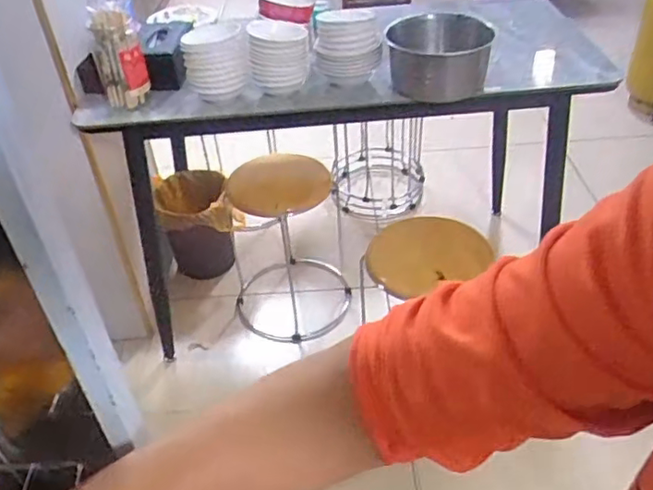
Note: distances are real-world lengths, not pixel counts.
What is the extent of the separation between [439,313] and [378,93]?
1120 mm

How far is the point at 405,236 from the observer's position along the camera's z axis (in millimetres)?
1425

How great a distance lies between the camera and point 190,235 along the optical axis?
193.0cm

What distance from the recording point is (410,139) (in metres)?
2.508

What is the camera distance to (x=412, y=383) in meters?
0.295

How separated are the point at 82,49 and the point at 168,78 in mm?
191

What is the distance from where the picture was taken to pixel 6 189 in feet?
0.840

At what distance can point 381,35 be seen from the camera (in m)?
1.289

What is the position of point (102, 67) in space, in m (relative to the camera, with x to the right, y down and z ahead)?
(-0.492, -0.389, 1.356)

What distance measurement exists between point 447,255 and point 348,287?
63.0cm

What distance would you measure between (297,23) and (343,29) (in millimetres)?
118

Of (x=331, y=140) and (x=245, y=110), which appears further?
(x=331, y=140)

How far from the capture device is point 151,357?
1.843 m

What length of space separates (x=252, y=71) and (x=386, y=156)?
1.262 meters

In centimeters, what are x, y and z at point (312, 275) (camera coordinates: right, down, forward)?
(-4.6, 9.9, 203.9)

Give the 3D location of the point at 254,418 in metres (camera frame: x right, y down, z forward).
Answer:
(-0.039, 0.093, 0.332)

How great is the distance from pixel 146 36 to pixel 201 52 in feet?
0.630

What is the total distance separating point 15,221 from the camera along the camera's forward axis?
0.266m

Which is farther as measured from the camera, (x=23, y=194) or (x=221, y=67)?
(x=221, y=67)

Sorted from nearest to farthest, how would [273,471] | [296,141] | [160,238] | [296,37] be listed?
1. [273,471]
2. [296,37]
3. [160,238]
4. [296,141]

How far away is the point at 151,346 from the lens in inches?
73.74

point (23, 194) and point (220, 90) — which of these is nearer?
point (23, 194)

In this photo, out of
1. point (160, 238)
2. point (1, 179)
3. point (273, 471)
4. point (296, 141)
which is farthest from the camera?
point (296, 141)
